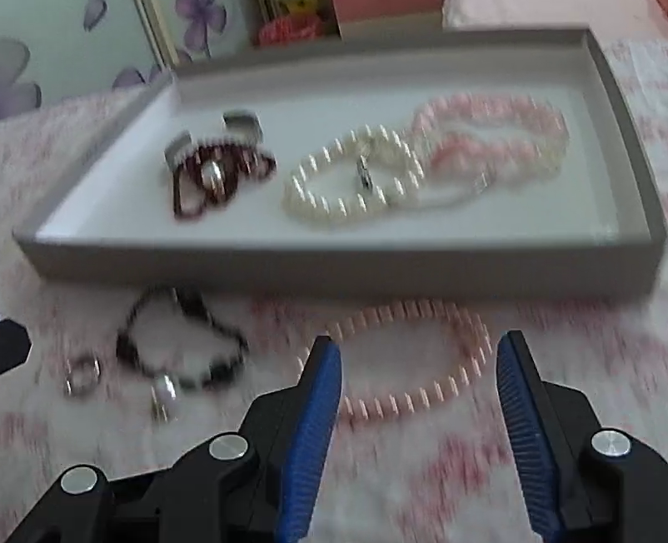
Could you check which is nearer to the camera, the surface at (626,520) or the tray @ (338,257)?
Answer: surface at (626,520)
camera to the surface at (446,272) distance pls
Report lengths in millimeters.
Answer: 181
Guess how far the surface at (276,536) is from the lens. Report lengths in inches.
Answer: 2.6
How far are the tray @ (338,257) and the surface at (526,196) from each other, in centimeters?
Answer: 10.1
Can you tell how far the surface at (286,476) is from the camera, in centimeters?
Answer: 7.6
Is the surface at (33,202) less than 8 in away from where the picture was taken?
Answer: no
